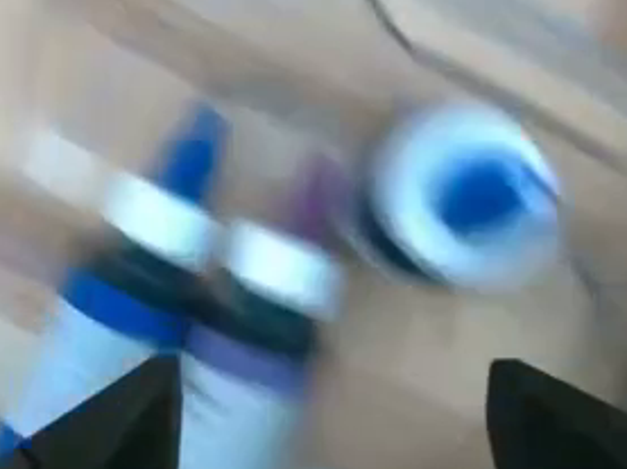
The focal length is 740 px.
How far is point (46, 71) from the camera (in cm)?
22.0
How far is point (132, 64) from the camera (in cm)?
22.0
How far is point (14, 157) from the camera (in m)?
0.222
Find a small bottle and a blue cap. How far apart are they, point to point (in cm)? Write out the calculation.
Small bottle: at (127, 291), depth ≈ 18.7 cm
Blue cap: at (184, 171), depth ≈ 19.7 cm
Difference across the image ≈ 3.4 cm
Depth difference = 19.7 − 18.7 = 1.0 cm
Distance = √(difference across the image² + depth difference²) = √(3.4² + 1.0²) = 3.5 cm
